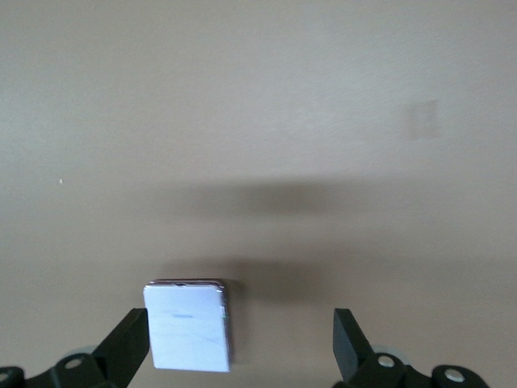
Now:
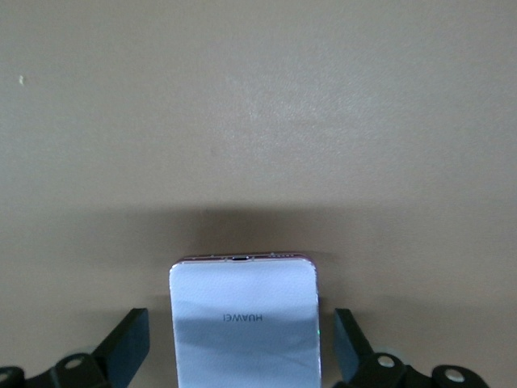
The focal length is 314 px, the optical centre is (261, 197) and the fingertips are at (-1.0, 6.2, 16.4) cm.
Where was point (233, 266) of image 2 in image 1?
[177, 288]
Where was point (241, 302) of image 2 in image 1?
[181, 308]
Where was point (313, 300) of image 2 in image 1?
[218, 309]
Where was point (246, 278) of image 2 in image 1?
[183, 295]
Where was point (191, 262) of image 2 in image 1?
[155, 285]
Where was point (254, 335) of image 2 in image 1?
[189, 325]
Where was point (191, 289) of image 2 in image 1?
[155, 300]
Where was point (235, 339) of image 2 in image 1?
[179, 327]
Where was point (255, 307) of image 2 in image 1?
[188, 311]
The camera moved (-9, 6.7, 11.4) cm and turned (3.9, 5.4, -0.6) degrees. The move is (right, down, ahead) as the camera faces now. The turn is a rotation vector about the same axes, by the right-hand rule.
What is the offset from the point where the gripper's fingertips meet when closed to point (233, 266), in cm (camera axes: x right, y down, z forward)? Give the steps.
Match in image 1: (177, 288)
Lens distortion: small
Corrected for the turn = (177, 288) rotated by (-3.9, -5.4, 0.6) degrees = (141, 314)
Parallax in x = 141 − 233 = -92 px
Pixels from centre = 141 − 261 = -120 px
Depth = (focal length × move right − pixels from centre × move ahead) ÷ parallax = (314 × (-9) − (-120) × 11.4) ÷ (-92) = (-2826 − (-1368)) ÷ (-92) = -1458 ÷ (-92) = 15.8 cm
Right of the camera = (x − centre x) × depth ÷ focal length = (233 − 261) × 15.8 ÷ 314 = -1.4 cm
Down from the camera = (y − centre y) × depth ÷ focal length = (266 − 197) × 15.8 ÷ 314 = 3.5 cm
Offset = (right, down, depth) − fingertips = (-1.4, 3.5, 15.8) − (-1.0, 6.2, 16.4) = (-0.4, -2.7, -0.6) cm
Would closing now pinch that exact spot? no
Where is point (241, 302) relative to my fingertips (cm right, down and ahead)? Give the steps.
Match in image 1: (181, 308)
Lens distortion: small
Corrected for the turn = (181, 308) rotated by (-3.9, -5.4, 0.6) degrees = (145, 335)
Parallax in x = 145 − 241 = -96 px
Pixels from centre = 145 − 261 = -116 px
Depth = (focal length × move right − pixels from centre × move ahead) ÷ parallax = (314 × (-9) − (-116) × 11.4) ÷ (-96) = (-2826 − (-1322.4)) ÷ (-96) = -1503.6 ÷ (-96) = 15.7 cm
Right of the camera = (x − centre x) × depth ÷ focal length = (241 − 261) × 15.7 ÷ 314 = -1.0 cm
Down from the camera = (y − centre y) × depth ÷ focal length = (302 − 197) × 15.7 ÷ 314 = 5.2 cm
Offset = (right, down, depth) − fingertips = (-1.0, 5.2, 15.7) − (-1.0, 6.2, 16.4) = (0.0, -1.0, -0.7) cm
Would closing now pinch that exact spot? maybe
